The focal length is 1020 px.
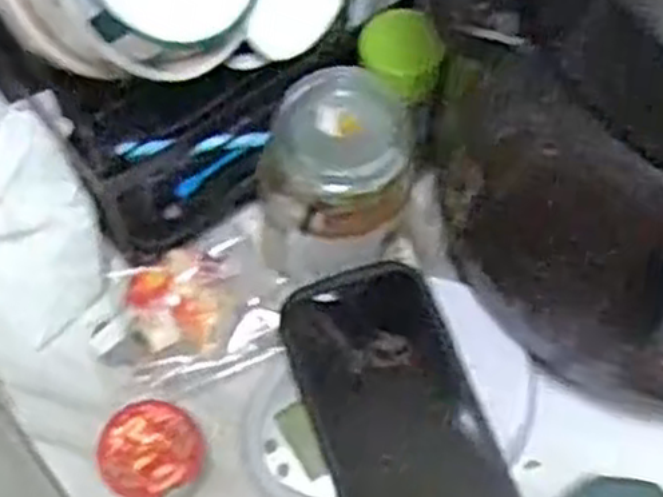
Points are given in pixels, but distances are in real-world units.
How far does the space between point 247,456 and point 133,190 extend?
0.524ft

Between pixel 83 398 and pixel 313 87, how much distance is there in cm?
21.1

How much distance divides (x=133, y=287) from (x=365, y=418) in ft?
0.490

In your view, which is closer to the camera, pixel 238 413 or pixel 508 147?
pixel 508 147

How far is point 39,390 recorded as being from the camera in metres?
0.555

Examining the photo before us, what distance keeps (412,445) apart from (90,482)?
0.556ft

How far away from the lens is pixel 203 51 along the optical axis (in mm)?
552

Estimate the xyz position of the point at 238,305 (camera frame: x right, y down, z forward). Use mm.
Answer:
(-51, 31, 556)

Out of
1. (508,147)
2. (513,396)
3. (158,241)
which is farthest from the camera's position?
(158,241)

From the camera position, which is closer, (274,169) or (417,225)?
(274,169)

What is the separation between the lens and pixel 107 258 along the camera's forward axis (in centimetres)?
57.6

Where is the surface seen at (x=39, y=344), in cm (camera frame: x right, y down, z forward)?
(-16.1, 5.3, 55.6)

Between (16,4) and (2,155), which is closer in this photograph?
(16,4)

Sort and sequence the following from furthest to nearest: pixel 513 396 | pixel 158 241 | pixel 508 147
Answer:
1. pixel 158 241
2. pixel 513 396
3. pixel 508 147

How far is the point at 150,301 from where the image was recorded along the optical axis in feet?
1.813

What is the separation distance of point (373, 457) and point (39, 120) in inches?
9.59

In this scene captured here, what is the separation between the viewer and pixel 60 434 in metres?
0.548

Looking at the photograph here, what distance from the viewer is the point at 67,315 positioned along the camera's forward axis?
1.827 ft

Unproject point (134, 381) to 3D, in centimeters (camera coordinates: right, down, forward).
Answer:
(-10.6, 7.2, 54.7)

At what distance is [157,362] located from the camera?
549mm

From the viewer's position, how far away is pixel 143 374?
1.795ft

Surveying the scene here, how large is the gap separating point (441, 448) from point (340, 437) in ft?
0.165

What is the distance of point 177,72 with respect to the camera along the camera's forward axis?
21.34 inches
